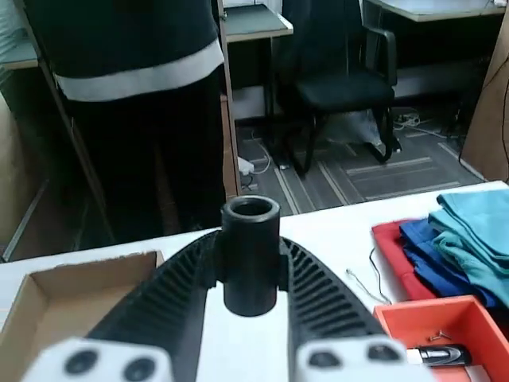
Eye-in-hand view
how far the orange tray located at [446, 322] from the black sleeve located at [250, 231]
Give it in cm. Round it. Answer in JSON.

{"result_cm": 32}

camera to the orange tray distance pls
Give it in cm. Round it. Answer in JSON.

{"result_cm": 36}

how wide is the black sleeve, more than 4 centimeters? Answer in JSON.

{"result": false}

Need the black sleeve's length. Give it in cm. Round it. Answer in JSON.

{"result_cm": 5}

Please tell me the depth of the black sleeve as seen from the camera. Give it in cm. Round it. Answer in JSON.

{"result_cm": 13}

